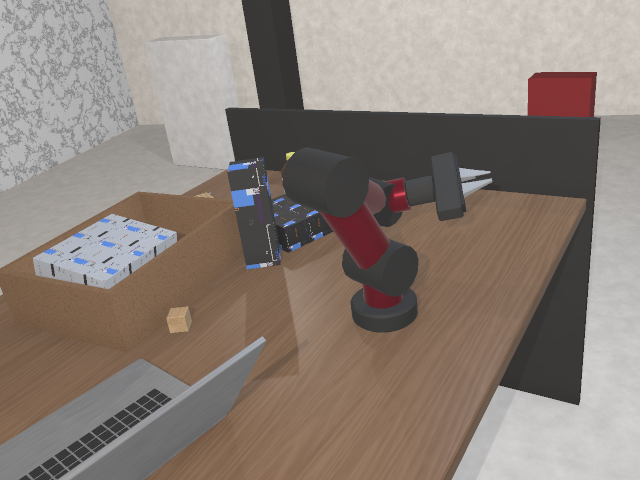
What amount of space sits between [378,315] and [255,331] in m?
0.224

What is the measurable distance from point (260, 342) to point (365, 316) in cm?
32.4

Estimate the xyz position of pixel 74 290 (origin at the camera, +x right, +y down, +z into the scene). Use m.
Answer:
(-0.427, 0.088, 1.077)

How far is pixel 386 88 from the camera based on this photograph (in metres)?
4.406

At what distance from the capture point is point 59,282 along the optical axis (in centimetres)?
109.7

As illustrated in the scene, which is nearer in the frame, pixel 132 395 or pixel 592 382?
pixel 132 395

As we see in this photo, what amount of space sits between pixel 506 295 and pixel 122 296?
2.199ft

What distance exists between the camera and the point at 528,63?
399.1 centimetres

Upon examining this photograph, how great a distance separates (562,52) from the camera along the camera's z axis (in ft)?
12.764

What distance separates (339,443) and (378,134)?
1.010m

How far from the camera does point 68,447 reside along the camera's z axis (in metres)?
0.869

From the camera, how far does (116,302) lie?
41.44 inches

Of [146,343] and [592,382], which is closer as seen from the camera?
[146,343]

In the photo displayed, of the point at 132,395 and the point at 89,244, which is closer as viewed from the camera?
the point at 132,395

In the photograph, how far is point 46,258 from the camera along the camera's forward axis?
3.831 feet

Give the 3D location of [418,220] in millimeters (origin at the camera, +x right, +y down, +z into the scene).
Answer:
(226, -45, 1422)

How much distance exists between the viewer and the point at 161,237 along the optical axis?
1269mm

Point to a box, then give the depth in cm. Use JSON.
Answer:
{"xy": [254, 212], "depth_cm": 125.5}
